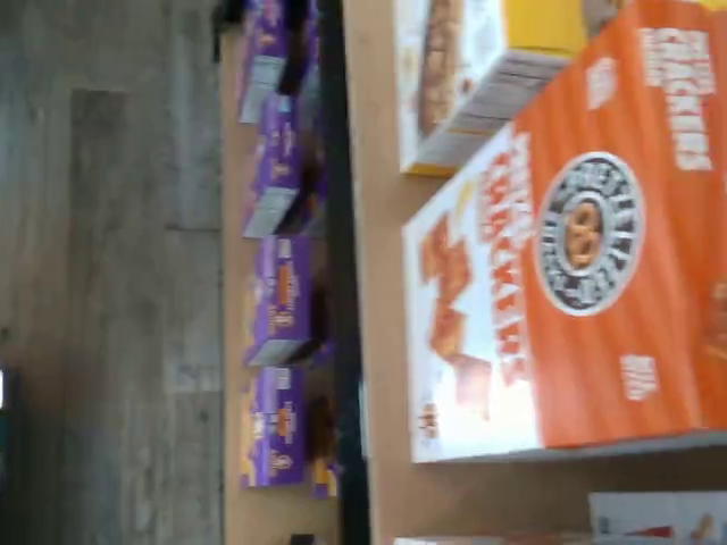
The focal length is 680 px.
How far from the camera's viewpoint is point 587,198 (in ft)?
0.776

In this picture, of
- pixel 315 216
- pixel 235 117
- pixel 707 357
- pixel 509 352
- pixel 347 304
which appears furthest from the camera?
pixel 235 117

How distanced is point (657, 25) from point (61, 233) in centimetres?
100.0

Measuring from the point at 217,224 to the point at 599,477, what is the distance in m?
0.846

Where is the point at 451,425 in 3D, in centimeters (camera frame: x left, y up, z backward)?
(-3.8, -6.8, -33.0)

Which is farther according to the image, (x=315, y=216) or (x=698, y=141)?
(x=315, y=216)

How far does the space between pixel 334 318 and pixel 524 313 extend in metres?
0.190

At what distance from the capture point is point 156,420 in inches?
39.79

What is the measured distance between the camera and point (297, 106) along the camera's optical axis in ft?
3.014

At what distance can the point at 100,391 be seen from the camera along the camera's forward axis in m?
0.999

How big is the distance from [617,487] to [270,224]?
705 mm

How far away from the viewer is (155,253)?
1.081 m

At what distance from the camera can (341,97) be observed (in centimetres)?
47.0

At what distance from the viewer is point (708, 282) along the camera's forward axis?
197mm

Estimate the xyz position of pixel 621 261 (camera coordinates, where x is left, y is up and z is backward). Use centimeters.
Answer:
(-7.9, 0.7, -21.7)

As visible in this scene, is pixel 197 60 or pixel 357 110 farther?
pixel 197 60

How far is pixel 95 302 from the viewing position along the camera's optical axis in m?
1.032

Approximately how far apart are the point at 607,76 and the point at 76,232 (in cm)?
97.8

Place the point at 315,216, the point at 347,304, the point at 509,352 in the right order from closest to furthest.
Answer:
the point at 509,352 < the point at 347,304 < the point at 315,216

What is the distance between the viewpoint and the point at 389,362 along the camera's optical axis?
15.18 inches

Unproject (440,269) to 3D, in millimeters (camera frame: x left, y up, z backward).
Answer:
(-35, 8, -352)

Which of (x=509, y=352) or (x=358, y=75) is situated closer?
(x=509, y=352)

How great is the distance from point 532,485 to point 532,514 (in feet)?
0.052
